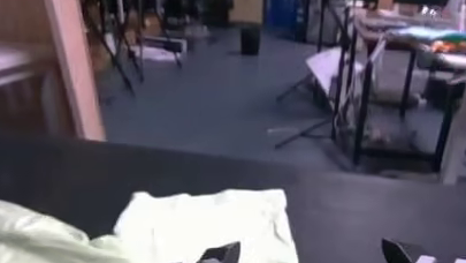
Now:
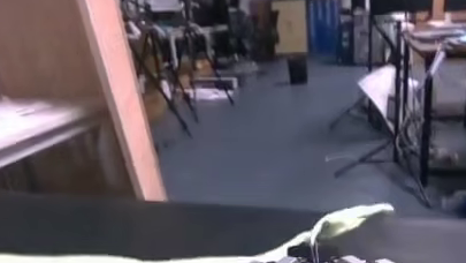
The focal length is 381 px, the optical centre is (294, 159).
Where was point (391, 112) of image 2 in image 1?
[333, 92]
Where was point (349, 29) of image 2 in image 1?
[304, 6]
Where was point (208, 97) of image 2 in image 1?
[155, 57]
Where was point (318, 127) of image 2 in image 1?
[264, 99]
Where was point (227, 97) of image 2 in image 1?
[174, 59]
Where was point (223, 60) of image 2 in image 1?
[173, 20]
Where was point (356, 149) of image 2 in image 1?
[298, 124]
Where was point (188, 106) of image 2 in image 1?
[133, 64]
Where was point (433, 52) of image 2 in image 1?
[375, 40]
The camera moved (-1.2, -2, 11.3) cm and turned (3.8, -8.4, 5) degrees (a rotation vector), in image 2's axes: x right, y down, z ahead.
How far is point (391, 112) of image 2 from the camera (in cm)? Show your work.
Match in image 1: (333, 92)
Lens distortion: small
Corrected for the turn = (333, 92) rotated by (-3.8, 8.4, -5) degrees = (385, 111)
Disparity in x = 385 - 391 = -6 px, too small to triangulate
Depth: about 297.4 cm
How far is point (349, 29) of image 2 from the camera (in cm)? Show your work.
Match in image 1: (304, 6)
Lens distortion: small
Corrected for the turn = (304, 6) rotated by (-3.8, 8.4, -5) degrees = (347, 30)
Disparity in x = 347 - 349 = -2 px, too small to triangulate
Depth: about 636.4 cm
